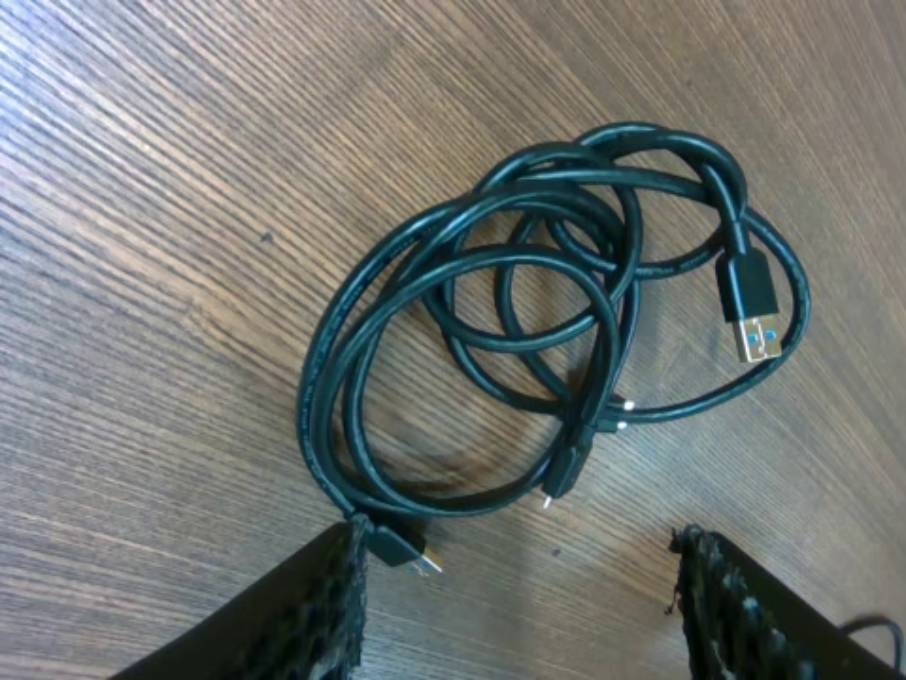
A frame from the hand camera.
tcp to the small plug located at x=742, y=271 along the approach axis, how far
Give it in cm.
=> Along where the gripper points, the separation between its tips and the small plug located at x=742, y=271 is 9.5 cm.
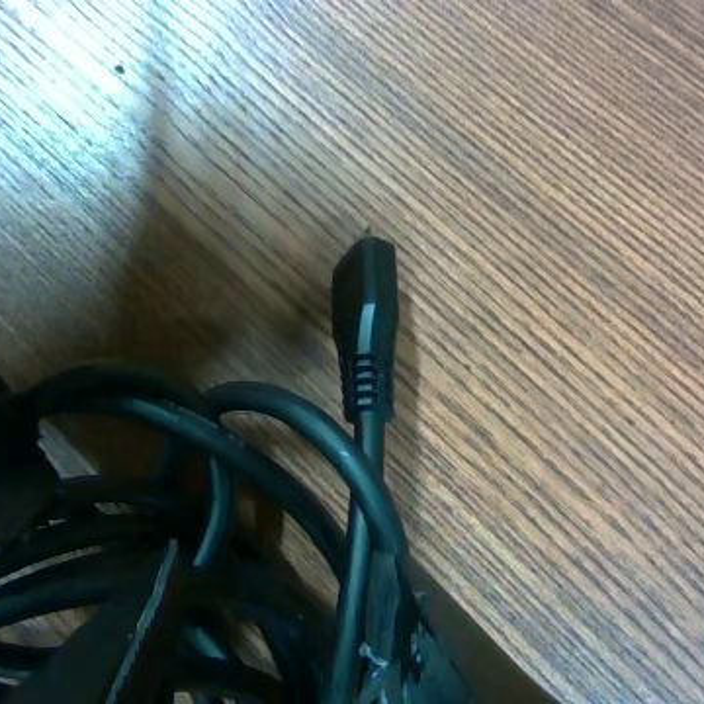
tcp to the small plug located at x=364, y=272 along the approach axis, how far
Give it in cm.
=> Along where the gripper points, the separation between its tips and the small plug located at x=364, y=272 is 4.7 cm.
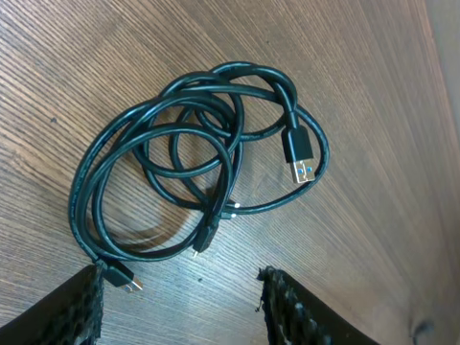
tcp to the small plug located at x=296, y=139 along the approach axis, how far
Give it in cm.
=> Along where the gripper points, the separation between its tips and the small plug located at x=296, y=139 is 9.4 cm.
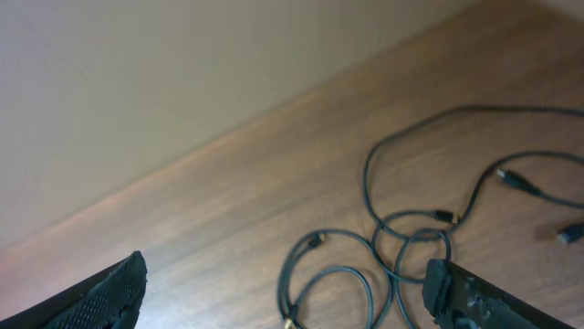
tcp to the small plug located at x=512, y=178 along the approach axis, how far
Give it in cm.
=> Along where the gripper points, the separation between its tips and the small plug located at x=512, y=178 is 27.4 cm.
